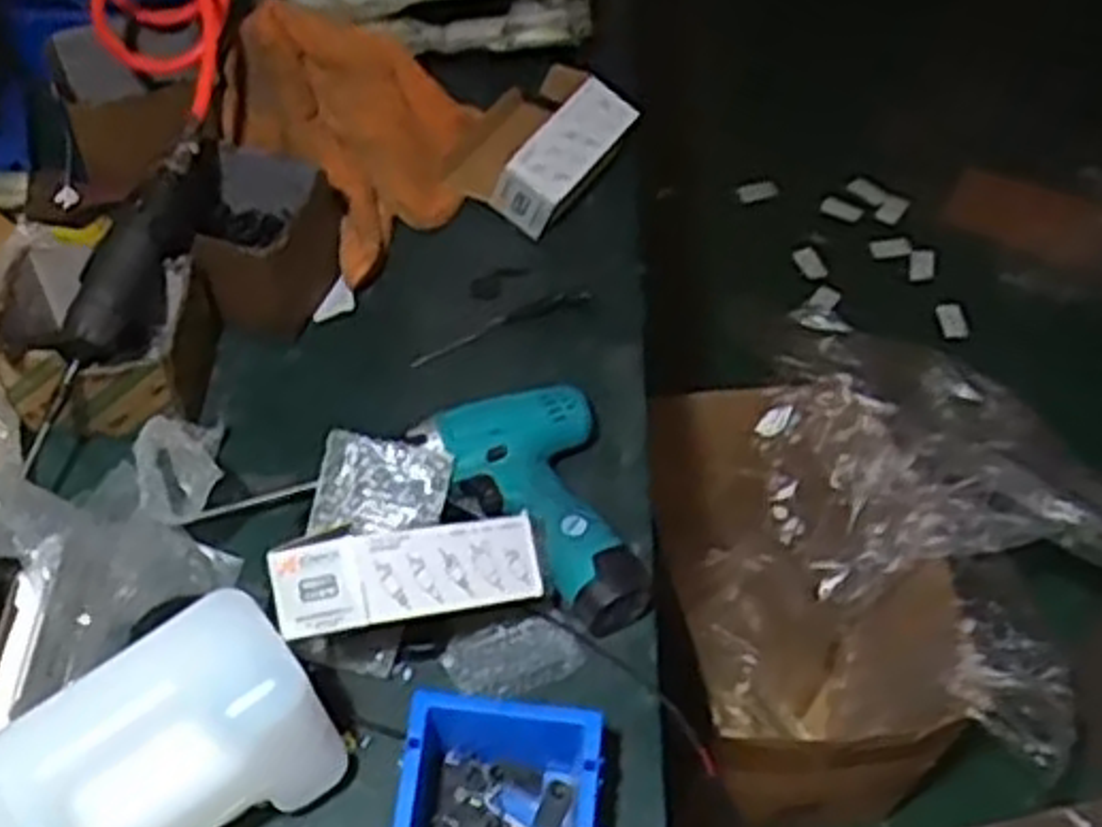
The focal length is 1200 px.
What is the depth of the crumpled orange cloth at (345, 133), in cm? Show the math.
Edge pixels: (259, 3), (443, 225)
True span ≈ 24.4 cm
Apparent span = sqrt((443 - 259)^2 + (225 - 3)^2) = 288 px
Distance = focal length * true span / apparent span = 1200 * 24.4 / 288 = 101.7 cm
